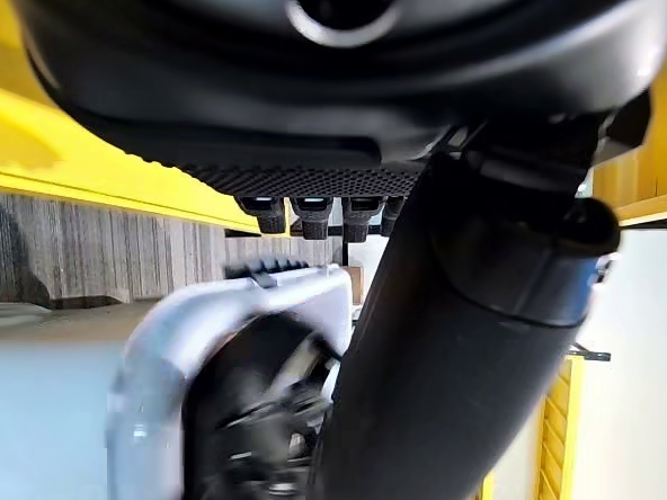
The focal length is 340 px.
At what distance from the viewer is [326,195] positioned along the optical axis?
0.094 meters

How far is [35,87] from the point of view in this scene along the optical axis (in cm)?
33.3

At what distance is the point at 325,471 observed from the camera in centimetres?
9.2

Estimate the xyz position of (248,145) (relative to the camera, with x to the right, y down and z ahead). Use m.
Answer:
(-0.015, -0.018, 0.062)

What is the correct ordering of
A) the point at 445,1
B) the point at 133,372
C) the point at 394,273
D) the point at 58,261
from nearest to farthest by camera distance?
the point at 445,1 < the point at 394,273 < the point at 133,372 < the point at 58,261

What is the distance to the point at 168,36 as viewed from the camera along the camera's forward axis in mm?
47

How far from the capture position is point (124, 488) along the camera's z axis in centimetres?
13.7

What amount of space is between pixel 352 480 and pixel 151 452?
93 mm

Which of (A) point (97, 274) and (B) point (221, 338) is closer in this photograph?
(B) point (221, 338)

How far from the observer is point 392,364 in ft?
0.215

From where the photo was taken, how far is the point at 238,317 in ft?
0.482

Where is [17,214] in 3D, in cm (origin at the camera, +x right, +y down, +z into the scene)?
(-57.9, -6.4, 63.7)

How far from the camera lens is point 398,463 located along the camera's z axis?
2.91 inches

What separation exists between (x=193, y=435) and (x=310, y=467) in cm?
5.7

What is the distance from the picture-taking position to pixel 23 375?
0.181 m

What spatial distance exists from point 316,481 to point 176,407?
0.066 metres

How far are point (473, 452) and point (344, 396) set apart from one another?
0.097 ft

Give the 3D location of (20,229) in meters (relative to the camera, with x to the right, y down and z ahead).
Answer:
(-0.577, -0.038, 0.640)

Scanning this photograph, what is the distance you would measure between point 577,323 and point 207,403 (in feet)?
0.431

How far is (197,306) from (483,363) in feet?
0.371

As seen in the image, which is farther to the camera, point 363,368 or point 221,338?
point 221,338

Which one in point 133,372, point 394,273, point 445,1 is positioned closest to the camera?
point 445,1

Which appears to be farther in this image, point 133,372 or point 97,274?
point 97,274
